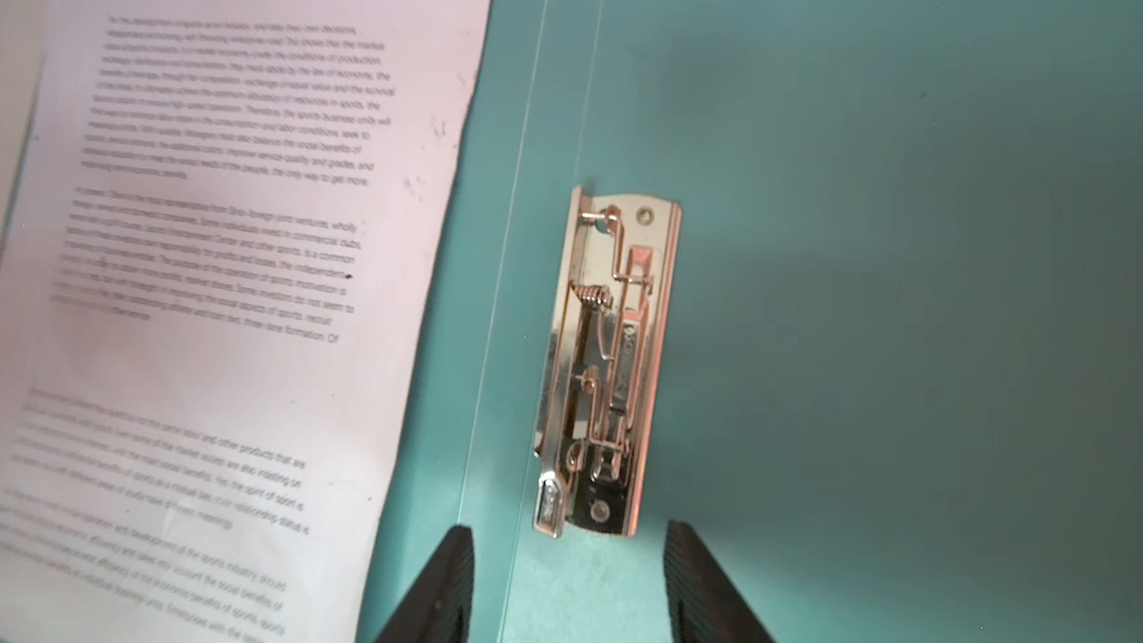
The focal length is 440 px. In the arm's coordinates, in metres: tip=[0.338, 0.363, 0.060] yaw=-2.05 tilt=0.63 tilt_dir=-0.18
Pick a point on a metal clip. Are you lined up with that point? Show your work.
Metal clip: pixel (608, 361)
Where the gripper would land if lowered vertically: (588, 488)
Gap right in the picture ≈ 0.007 m
Gap up in the picture ≈ 0.037 m
Picture right, in the arm's axes = (cos(yaw), sin(yaw)) = (cos(-2.05), sin(-2.05)) = (-0.461, -0.887)
Picture up, in the arm's axes = (-sin(yaw), cos(yaw)) = (0.887, -0.461)
Move = gap right · picture right + gap up · picture up = 0.007 · (-0.461, -0.887) + 0.037 · (0.887, -0.461) = (0.030, -0.023) m
Goal = tip + move = (0.338, 0.363) + (0.030, -0.023) = (0.368, 0.340) m
Distance to move = √(0.030² + (-0.023)²) = 0.038 m
Lined up (within 0.02 m)? 0.038 ≥ 0.02, so no
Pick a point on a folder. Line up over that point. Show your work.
Folder: pixel (913, 243)
Where the gripper would land if lowered vertically: (588, 488)
Gap right in the picture ≈ 0.098 m
Gap up in the picture ≈ 0.069 m
Picture right, in the arm's axes = (cos(yaw), sin(yaw)) = (cos(-2.05), sin(-2.05)) = (-0.461, -0.887)
Picture up, in the arm's axes = (-sin(yaw), cos(yaw)) = (0.887, -0.461)
Move = gap right · picture right + gap up · picture up = 0.098 · (-0.461, -0.887) + 0.069 · (0.887, -0.461) = (0.016, -0.119) m
Goal = tip + move = (0.338, 0.363) + (0.016, -0.119) = (0.354, 0.244) m
Distance to move = √(0.016² + (-0.119)²) = 0.120 m
Lined up to begin with (within 0.02 m)? 0.120 ≥ 0.02, so no
